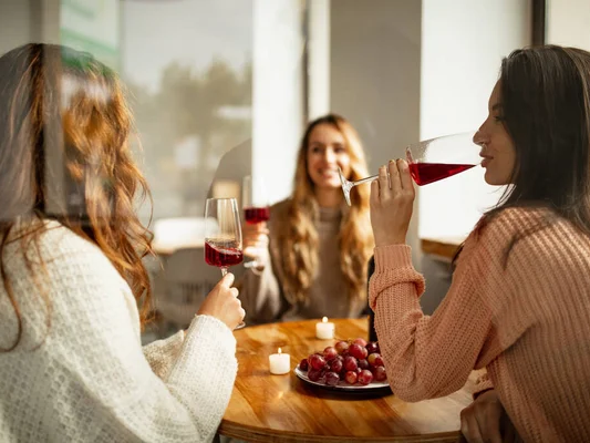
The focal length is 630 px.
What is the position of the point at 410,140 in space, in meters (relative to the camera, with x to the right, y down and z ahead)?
(0.37, -0.26, 2.04)

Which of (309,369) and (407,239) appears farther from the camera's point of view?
(407,239)

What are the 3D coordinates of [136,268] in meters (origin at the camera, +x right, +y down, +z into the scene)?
(-0.27, 0.08, 1.09)

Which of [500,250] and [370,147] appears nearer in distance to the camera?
[500,250]

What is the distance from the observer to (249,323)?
7.37 ft

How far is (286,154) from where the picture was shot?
2402 millimetres

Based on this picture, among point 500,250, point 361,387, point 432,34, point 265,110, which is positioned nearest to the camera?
point 500,250

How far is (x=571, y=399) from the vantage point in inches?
34.8

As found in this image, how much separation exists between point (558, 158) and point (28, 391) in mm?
812

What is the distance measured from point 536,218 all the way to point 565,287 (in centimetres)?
10

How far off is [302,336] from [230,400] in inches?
19.0

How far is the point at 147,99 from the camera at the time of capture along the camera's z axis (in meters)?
1.88

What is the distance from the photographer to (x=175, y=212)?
2.00 meters

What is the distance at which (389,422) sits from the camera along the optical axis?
1.01m

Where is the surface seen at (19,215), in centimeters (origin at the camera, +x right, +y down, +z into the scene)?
(-40, -1, 90)

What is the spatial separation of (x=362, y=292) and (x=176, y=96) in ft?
3.01

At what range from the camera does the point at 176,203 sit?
200 cm

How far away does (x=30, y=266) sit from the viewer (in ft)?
2.72

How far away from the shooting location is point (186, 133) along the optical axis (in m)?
2.00

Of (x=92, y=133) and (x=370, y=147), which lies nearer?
(x=92, y=133)

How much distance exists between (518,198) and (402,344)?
0.90ft

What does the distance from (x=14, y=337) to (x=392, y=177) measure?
613 millimetres

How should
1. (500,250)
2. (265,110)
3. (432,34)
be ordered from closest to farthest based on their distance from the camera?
(500,250)
(432,34)
(265,110)
